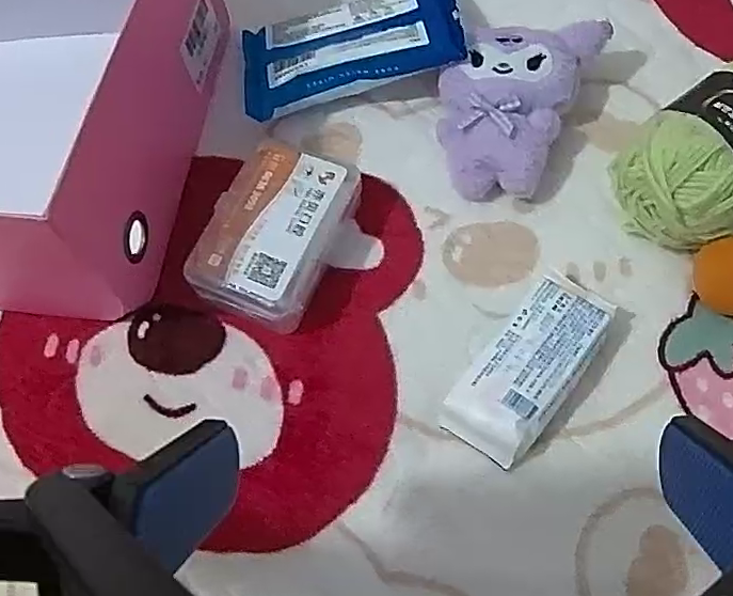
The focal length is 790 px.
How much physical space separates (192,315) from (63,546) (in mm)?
315

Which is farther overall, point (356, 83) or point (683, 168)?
point (356, 83)

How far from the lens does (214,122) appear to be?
1.433 feet

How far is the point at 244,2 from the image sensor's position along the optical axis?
0.479 meters

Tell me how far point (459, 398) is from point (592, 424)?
6.2 centimetres

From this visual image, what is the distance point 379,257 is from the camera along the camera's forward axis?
397 mm

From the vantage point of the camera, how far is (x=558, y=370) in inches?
13.74

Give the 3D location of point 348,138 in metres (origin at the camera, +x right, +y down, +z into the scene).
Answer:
(-0.010, -0.085, 0.428)

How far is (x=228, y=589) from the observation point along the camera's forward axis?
334mm

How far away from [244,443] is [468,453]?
0.330 ft

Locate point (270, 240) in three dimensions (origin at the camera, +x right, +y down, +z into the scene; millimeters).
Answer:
(-44, -26, 371)

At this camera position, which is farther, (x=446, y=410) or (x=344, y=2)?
(x=344, y=2)

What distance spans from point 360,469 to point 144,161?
17.3 cm

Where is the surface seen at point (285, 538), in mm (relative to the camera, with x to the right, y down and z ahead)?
(-37, 105, 341)

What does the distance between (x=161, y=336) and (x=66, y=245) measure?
3.21 inches

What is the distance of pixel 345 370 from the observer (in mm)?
373

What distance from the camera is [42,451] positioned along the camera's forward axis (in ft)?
1.194

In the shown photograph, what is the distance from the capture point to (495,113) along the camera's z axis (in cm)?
39.1

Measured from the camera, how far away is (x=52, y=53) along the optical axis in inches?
18.85

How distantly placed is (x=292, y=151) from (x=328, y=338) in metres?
0.093

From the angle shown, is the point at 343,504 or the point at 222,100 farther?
the point at 222,100
